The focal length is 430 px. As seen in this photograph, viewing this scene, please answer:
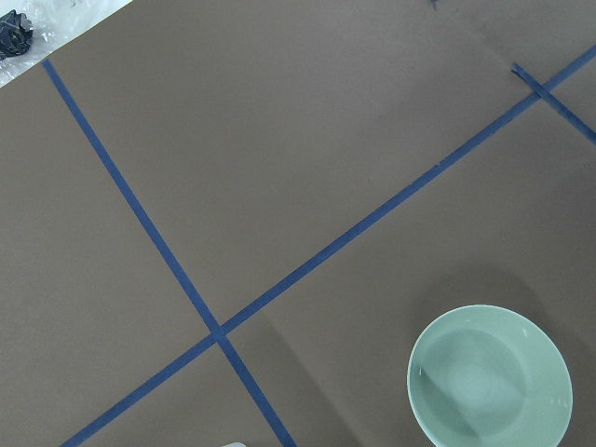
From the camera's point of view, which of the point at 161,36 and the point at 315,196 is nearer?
the point at 315,196

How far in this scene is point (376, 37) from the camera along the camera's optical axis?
1.565 ft

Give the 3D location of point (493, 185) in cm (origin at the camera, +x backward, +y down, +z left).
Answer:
(-41.5, -3.9, -18.6)

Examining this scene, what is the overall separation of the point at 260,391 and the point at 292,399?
30 mm

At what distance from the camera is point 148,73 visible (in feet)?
1.623

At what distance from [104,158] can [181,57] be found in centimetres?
14.5

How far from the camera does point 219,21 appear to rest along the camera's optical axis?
506mm

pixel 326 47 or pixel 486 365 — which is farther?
pixel 326 47

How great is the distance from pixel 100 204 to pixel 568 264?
0.457m

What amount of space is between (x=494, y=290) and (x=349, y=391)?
15.7 centimetres

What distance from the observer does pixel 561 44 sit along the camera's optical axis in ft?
1.482

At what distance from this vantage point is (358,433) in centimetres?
36.4

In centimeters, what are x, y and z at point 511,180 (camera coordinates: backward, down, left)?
(-41.4, -4.4, -20.4)

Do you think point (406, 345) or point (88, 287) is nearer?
point (406, 345)

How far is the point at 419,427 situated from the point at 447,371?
5.2 cm

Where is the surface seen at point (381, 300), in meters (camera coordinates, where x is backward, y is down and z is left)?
(-0.394, 0.068, -0.075)

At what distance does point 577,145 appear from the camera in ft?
1.371

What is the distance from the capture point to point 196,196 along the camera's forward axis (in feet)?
1.456

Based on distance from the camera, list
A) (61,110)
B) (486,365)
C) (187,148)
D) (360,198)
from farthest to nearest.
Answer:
(61,110), (187,148), (360,198), (486,365)

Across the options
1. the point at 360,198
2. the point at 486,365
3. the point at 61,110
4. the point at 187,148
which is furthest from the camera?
the point at 61,110

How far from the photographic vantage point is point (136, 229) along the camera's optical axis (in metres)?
0.439

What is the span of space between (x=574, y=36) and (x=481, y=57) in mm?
99

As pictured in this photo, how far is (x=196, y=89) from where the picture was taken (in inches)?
18.94
